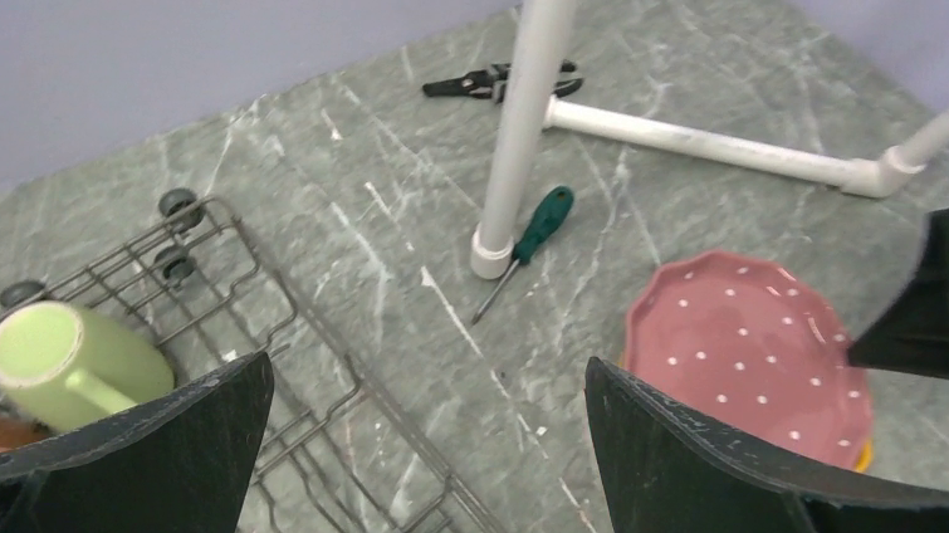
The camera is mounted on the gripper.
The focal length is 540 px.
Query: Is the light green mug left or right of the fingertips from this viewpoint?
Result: left
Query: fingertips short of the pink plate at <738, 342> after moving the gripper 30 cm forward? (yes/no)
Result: No.
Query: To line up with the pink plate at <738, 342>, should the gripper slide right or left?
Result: right
